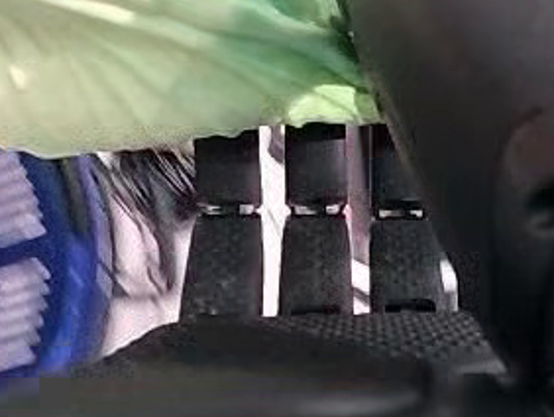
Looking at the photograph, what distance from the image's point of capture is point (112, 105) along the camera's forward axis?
0.14 m

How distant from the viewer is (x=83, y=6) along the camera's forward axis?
13.0cm

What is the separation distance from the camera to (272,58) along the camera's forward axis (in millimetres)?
134

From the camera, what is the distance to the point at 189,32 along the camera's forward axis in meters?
0.13

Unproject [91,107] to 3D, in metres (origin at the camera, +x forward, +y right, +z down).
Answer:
(0.144, -0.042, -0.024)

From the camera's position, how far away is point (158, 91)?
0.454 feet

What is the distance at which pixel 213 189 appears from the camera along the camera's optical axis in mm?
147

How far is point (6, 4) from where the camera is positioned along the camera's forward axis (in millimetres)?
133

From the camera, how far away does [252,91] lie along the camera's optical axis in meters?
0.14

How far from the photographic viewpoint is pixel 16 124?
15.5 centimetres
